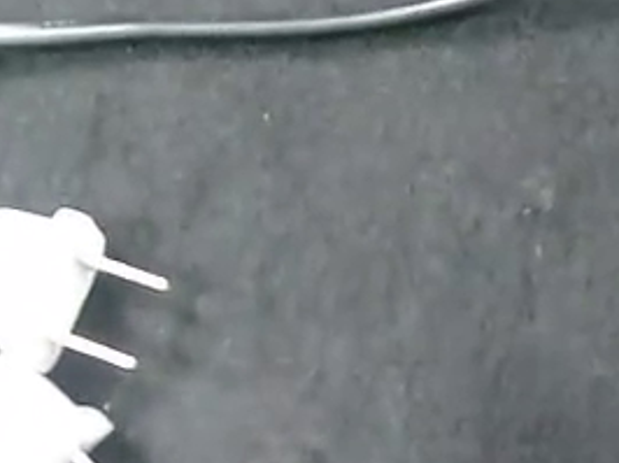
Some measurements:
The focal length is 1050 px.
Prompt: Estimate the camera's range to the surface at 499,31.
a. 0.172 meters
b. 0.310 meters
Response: a. 0.172 meters

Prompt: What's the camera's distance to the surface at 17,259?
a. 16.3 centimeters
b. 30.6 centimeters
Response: a. 16.3 centimeters

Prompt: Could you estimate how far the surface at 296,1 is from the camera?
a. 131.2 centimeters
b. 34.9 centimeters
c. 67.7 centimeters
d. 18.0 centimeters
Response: d. 18.0 centimeters

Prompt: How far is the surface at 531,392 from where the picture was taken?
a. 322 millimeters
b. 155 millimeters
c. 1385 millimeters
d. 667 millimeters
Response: b. 155 millimeters

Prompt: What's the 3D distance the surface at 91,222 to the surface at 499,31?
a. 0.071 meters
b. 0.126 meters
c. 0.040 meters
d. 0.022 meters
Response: a. 0.071 meters

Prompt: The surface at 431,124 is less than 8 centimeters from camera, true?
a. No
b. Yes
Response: a. No

